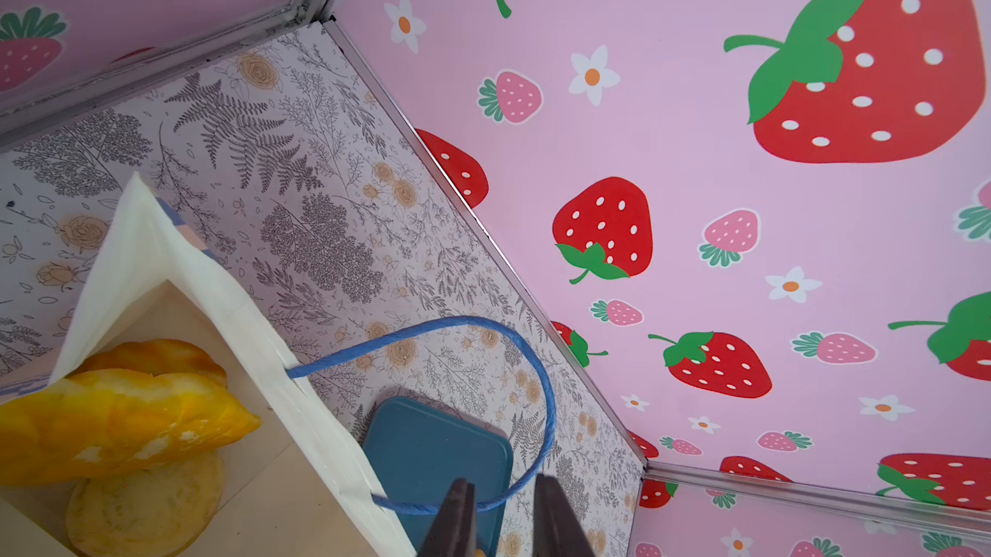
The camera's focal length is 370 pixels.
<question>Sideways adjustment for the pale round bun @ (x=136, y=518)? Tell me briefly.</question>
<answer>27.2 cm left, more or less.</answer>
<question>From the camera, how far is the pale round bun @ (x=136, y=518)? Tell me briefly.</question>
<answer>26.5 cm, roughly.</answer>
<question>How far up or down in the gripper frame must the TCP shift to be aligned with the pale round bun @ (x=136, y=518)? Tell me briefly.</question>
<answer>Shift 17.5 cm down to line up.</answer>
